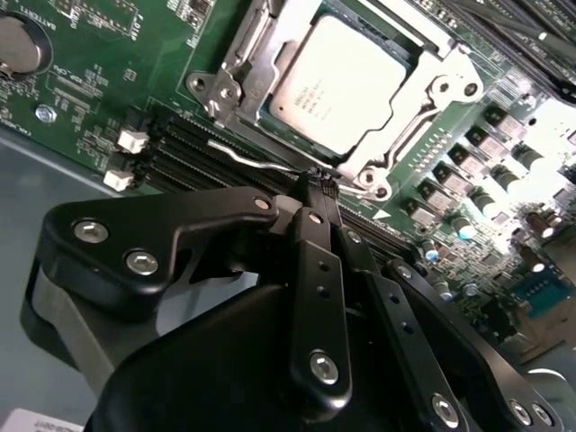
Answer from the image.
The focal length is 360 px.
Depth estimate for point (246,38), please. Roughly 12.9 cm.
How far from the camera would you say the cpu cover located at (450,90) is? Estimated at 13.6 cm.
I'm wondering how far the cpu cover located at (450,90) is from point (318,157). I'd say 5.8 cm.
